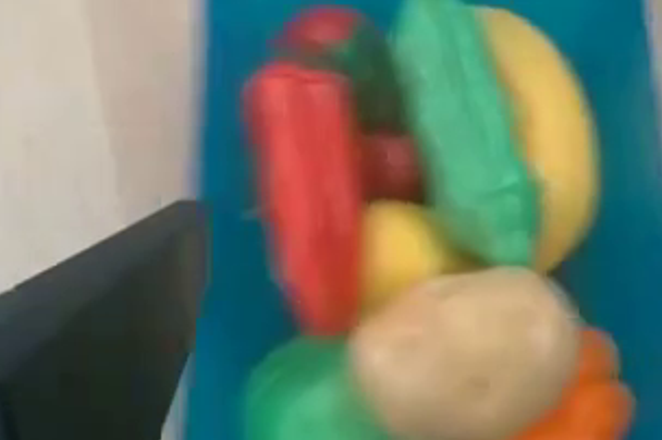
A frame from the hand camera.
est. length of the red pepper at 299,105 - 7.4 cm.
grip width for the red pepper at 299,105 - 2.7 cm.
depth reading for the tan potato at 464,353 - 16.5 cm.
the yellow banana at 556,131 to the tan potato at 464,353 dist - 7.9 cm.
